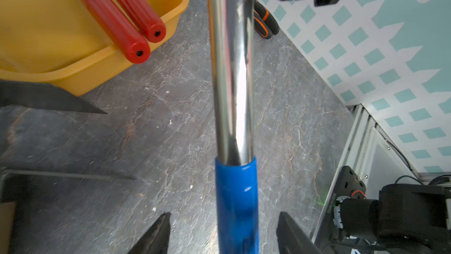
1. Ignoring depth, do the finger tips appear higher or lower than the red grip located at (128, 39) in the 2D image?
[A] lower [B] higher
[A] lower
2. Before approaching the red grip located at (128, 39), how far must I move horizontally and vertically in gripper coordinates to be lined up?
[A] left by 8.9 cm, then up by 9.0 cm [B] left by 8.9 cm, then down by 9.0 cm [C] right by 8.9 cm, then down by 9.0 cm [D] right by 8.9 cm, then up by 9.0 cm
[A] left by 8.9 cm, then up by 9.0 cm
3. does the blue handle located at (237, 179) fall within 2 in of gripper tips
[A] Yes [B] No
[A] Yes
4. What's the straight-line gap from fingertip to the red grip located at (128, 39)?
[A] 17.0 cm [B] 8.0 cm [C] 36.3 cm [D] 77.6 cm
[A] 17.0 cm
